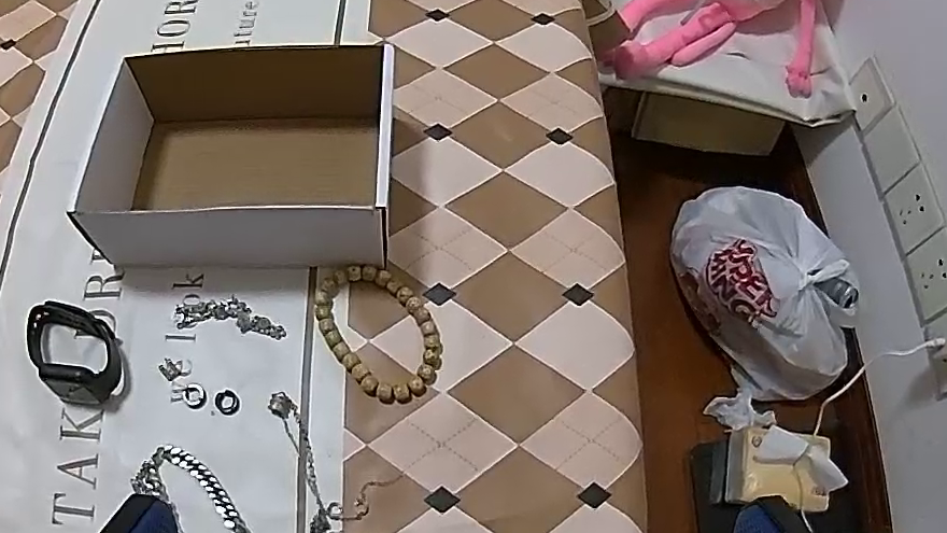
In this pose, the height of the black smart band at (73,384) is one inch.
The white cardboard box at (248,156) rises three inches from the work surface.
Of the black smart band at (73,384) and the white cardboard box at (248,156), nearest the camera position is the black smart band.
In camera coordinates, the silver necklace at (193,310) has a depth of fifteen inches.
